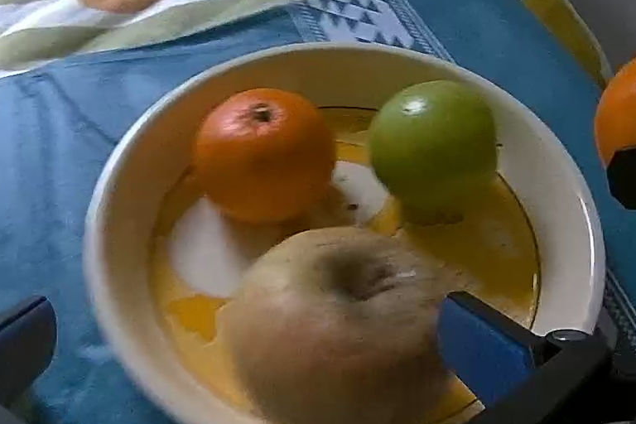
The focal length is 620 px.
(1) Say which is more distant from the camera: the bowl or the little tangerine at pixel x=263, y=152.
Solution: The bowl lies farther out.
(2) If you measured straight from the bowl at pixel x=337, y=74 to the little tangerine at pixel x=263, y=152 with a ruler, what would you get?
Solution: Best guess: 8.1 centimetres.
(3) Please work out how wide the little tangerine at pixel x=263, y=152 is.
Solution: I'd say 5.7 centimetres.
